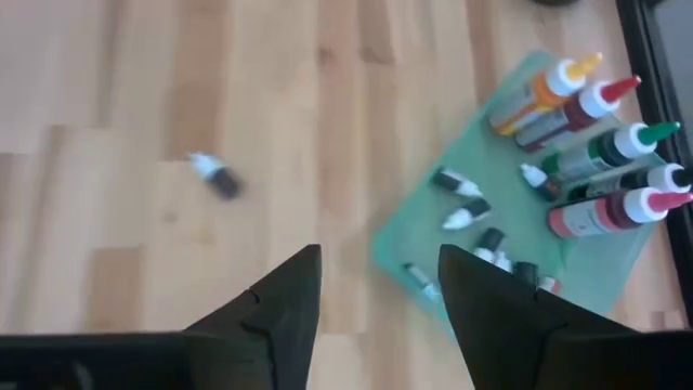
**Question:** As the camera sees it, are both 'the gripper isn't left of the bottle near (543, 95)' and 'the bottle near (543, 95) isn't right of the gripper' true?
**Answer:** No.

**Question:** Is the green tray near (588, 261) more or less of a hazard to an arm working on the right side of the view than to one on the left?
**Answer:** More.

